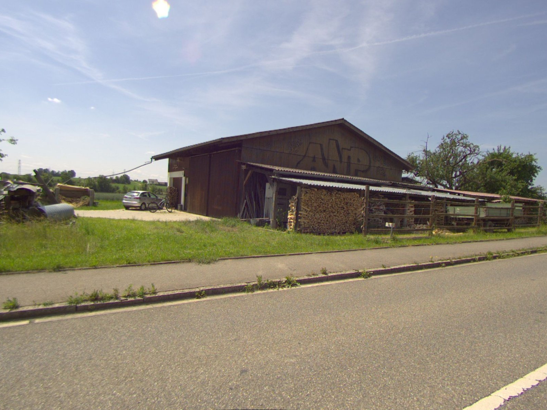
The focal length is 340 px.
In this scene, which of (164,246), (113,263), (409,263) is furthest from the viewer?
(409,263)

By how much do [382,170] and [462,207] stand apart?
29.2ft

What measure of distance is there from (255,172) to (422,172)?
22.9 m

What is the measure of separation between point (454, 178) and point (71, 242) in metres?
38.3

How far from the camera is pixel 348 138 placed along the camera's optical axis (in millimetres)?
24556

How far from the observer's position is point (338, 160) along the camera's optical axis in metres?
24.1

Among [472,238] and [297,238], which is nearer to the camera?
[297,238]

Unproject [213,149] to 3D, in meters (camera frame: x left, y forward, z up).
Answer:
(3.91, 21.84, 3.51)

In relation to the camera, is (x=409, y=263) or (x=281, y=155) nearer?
(x=409, y=263)

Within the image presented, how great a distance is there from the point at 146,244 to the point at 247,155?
1247 centimetres

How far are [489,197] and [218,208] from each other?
19.4 metres

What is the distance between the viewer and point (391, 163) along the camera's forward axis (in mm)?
27487

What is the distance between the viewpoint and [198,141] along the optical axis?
20.3 metres

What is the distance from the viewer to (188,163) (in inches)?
1006

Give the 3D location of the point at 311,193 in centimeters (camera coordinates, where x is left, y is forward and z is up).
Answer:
(-167, 1498, 49)

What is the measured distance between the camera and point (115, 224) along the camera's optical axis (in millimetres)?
11907

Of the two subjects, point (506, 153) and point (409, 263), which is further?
point (506, 153)

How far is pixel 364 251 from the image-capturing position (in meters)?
9.09

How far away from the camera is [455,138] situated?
36.4m

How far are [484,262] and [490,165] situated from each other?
3994cm

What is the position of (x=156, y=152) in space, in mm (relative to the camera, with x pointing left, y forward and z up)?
(10090, 28414, 4288)

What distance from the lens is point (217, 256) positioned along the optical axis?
7.38m

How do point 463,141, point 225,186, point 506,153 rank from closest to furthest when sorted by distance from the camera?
point 225,186
point 463,141
point 506,153
